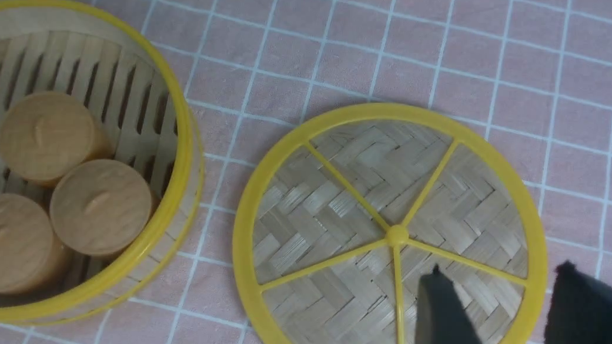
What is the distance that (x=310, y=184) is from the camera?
396mm

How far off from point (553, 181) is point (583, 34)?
13.3 cm

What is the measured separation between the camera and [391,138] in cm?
40.8

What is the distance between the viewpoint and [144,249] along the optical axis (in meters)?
0.336

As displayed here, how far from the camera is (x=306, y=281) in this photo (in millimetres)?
377

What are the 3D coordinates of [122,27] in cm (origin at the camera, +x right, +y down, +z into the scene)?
(-13.1, -10.3, 37.7)

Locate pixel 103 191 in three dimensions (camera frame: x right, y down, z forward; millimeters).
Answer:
(-130, 13, 336)

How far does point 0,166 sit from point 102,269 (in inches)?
4.32

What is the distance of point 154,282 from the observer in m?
0.396

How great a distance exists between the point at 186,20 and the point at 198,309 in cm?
24.2

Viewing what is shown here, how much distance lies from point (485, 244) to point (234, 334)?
0.631 feet

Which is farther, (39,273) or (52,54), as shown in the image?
(52,54)

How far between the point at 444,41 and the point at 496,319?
0.226 metres

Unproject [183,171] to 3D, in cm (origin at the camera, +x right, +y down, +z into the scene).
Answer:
(-8.0, -0.1, 34.5)

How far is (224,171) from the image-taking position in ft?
1.379

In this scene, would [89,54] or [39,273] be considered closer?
[39,273]

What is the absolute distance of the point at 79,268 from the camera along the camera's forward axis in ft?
1.170

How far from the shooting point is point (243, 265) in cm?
38.4

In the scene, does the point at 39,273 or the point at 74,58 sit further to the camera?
the point at 74,58

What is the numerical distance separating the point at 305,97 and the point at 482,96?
0.471 feet

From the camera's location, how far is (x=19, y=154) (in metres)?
0.341
